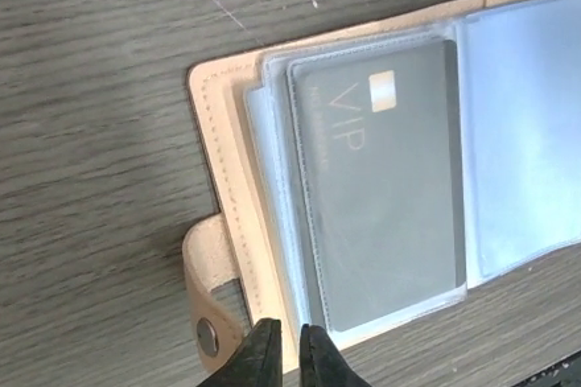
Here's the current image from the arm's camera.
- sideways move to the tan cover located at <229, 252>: 0.7 inches to the left
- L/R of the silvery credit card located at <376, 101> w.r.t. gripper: right
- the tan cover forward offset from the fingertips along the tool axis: 1.2 inches
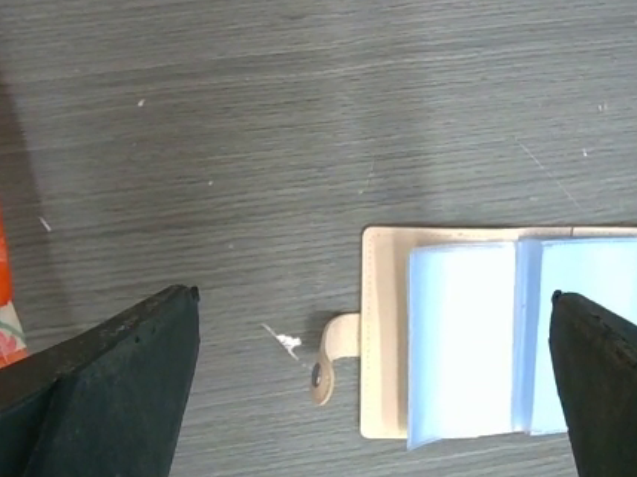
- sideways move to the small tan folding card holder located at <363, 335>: 0.3 inches to the left
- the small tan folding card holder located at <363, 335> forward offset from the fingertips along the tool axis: 3.0 inches
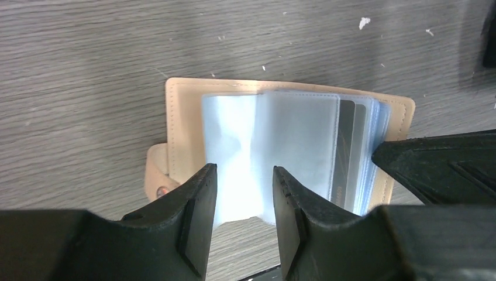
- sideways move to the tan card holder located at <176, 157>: 1.8 inches to the left
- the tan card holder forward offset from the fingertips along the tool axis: 0.7 inches
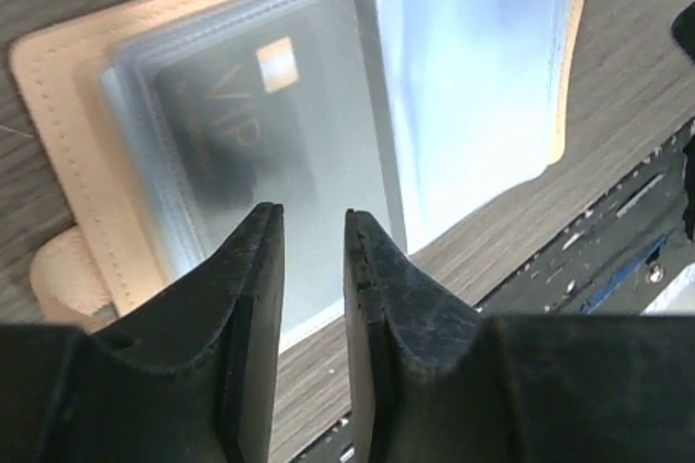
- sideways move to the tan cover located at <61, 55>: 1.8 inches to the left
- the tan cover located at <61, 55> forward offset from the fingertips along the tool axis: 0.3 inches
